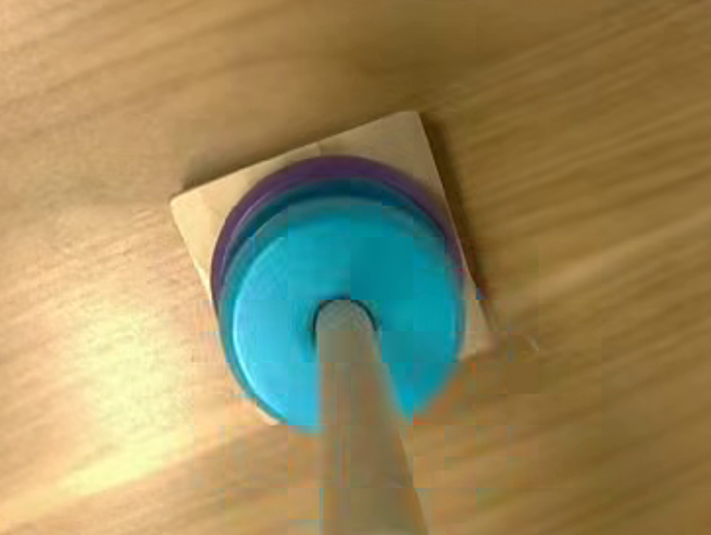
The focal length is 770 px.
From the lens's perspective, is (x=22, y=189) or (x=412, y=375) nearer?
(x=412, y=375)

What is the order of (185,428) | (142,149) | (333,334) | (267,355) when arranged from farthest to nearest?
(185,428) > (142,149) > (267,355) > (333,334)

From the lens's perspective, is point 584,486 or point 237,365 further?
point 584,486

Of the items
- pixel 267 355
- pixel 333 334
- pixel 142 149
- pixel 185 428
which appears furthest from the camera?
pixel 185 428

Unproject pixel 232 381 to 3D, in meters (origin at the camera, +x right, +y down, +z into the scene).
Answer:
(-0.045, 0.042, 0.277)

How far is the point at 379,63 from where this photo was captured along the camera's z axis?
0.850ft

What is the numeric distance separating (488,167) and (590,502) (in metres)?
0.138

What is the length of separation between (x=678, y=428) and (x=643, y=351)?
36 mm

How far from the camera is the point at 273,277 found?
0.192m

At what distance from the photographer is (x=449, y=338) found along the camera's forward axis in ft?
0.661

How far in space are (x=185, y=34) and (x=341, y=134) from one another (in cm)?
6.2

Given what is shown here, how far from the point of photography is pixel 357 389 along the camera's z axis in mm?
138

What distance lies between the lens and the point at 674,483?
0.971 ft

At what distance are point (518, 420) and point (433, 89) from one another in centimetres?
12.5

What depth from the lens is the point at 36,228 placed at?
10.35 inches

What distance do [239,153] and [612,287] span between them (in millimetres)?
141

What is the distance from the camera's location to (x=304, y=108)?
26.0cm

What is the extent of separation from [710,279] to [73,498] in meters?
0.251

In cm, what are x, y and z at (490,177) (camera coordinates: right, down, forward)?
(4.7, -3.1, 26.8)

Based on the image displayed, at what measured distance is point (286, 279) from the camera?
193 millimetres

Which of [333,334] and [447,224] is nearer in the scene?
[333,334]

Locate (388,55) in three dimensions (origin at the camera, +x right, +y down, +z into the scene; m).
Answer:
(0.011, -0.069, 0.259)

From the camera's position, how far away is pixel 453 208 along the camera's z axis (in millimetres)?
270
